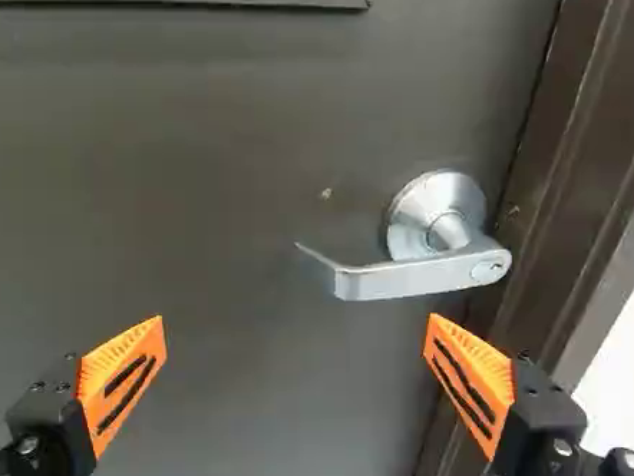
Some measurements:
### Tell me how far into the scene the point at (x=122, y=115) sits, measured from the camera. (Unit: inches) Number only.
7.6

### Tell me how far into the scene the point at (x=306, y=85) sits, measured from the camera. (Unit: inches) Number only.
8.5

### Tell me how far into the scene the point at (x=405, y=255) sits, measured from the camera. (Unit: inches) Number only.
11.2

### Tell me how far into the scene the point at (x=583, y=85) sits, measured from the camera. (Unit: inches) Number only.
9.2

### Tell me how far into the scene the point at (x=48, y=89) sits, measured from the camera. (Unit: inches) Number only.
6.9

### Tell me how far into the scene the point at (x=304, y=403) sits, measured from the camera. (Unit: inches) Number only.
13.9

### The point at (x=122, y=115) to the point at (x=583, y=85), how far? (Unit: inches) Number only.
11.3

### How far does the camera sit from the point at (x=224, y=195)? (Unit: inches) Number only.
9.1

